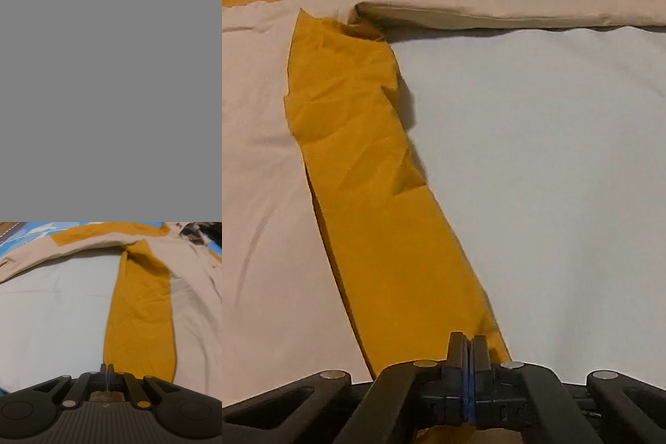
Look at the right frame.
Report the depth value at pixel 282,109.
Estimated at 10.7 in.
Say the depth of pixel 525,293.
The camera is 7.9 in from pixel 525,293.
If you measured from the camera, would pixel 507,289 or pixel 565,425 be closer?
The nearer one is pixel 565,425.
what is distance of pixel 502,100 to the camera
Maybe 11.5 in.
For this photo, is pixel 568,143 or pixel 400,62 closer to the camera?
I'd say pixel 568,143.
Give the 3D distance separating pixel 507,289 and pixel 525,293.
It comes to 0.4 in.
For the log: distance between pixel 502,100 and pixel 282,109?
Close to 6.1 in.
